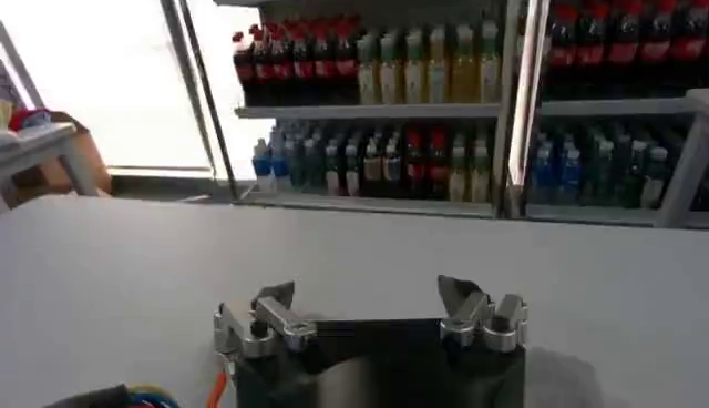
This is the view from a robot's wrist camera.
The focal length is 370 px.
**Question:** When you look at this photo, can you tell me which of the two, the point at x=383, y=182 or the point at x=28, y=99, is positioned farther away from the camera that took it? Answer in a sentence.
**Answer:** Given the point at x=383, y=182 and the point at x=28, y=99, the farther one from the lens is the point at x=28, y=99.

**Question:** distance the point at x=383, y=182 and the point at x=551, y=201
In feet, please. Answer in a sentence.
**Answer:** The straight-line distance between the point at x=383, y=182 and the point at x=551, y=201 is 1.8 feet.

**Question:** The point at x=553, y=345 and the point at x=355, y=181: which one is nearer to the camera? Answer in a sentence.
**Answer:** Between the point at x=553, y=345 and the point at x=355, y=181, the one that comes first in depth is the point at x=553, y=345.

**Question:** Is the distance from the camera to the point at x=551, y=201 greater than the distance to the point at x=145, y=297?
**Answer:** yep

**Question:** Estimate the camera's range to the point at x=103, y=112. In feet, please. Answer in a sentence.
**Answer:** The range from the camera to the point at x=103, y=112 is 7.6 feet.

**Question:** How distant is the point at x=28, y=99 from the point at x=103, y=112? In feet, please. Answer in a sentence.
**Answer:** The straight-line distance between the point at x=103, y=112 and the point at x=28, y=99 is 1.9 feet.

